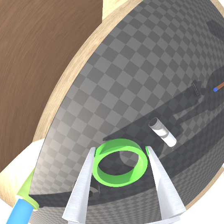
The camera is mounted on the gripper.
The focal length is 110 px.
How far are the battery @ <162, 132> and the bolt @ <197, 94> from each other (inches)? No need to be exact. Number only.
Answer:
4
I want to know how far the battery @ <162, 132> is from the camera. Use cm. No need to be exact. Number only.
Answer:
15
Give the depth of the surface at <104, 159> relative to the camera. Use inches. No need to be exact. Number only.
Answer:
7
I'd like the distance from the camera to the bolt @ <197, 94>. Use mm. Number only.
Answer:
159
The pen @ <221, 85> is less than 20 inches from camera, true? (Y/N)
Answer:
Y
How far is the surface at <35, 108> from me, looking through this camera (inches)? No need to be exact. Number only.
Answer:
28
